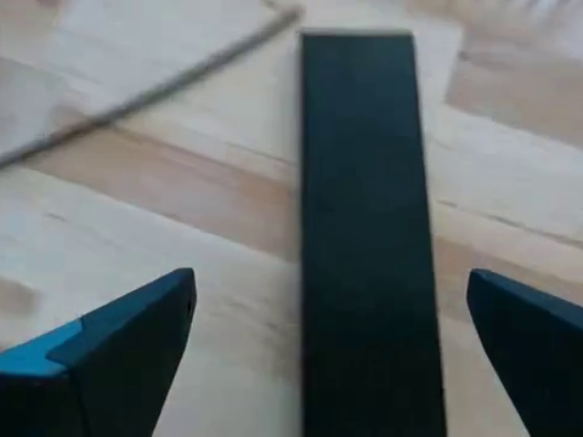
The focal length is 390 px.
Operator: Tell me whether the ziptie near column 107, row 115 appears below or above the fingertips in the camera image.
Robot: above
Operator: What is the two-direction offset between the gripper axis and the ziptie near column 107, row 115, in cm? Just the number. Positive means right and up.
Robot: [-9.0, +3.9]
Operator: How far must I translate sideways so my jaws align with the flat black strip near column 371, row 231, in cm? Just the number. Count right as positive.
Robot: +1.7
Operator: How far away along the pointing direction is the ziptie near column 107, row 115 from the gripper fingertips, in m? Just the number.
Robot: 0.072
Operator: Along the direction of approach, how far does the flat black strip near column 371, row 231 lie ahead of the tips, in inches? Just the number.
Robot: 1.6
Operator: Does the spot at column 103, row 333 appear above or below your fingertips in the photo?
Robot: below
